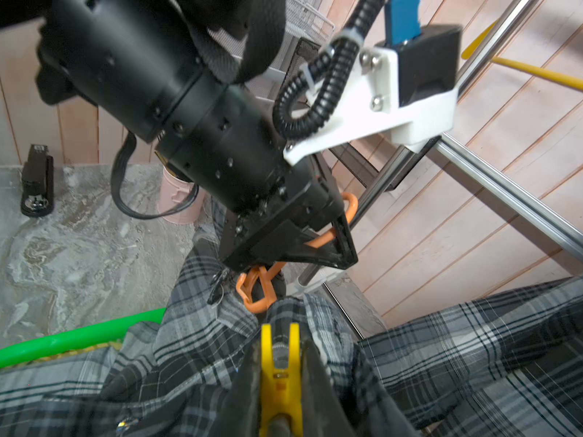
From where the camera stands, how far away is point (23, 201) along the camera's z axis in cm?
40.4

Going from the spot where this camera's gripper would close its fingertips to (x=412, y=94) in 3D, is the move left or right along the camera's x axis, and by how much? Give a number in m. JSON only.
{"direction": "right", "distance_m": 0.063}

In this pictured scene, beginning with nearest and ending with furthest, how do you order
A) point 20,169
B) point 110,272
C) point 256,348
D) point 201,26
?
point 256,348 < point 201,26 < point 110,272 < point 20,169

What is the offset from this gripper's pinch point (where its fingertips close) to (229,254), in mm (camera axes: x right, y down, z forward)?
(-29, -32, 30)

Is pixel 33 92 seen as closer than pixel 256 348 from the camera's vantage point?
No

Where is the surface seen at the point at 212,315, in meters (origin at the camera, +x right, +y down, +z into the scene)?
(-0.070, 0.079, 0.212)

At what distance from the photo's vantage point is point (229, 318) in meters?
0.208

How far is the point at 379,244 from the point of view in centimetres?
65.5

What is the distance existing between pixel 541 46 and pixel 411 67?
0.507 metres

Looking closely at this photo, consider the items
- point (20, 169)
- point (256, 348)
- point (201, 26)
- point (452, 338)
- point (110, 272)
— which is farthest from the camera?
point (20, 169)

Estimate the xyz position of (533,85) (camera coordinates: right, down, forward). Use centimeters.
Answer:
(41.3, -21.3, 43.3)

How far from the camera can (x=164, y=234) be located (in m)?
0.502

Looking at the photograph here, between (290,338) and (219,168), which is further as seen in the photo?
(219,168)

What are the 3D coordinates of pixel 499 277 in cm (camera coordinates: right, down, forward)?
(40.5, 10.6, 49.4)

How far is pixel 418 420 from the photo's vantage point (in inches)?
13.08

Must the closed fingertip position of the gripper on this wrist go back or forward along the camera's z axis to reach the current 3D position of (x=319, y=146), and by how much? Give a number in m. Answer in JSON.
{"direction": "forward", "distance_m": 0.028}

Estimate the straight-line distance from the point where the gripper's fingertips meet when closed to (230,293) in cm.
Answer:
13.0

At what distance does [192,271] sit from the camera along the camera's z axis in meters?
0.248

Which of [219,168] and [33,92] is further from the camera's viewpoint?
[33,92]

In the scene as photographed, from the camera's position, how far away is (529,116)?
1.443ft

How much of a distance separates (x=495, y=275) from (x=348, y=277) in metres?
0.309

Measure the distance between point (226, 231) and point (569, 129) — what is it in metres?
0.572

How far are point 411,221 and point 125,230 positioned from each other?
0.626 metres

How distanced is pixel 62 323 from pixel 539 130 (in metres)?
0.804

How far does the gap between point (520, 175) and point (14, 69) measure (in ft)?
2.964

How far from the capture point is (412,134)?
5.27 inches

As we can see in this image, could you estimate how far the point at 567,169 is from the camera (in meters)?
0.416
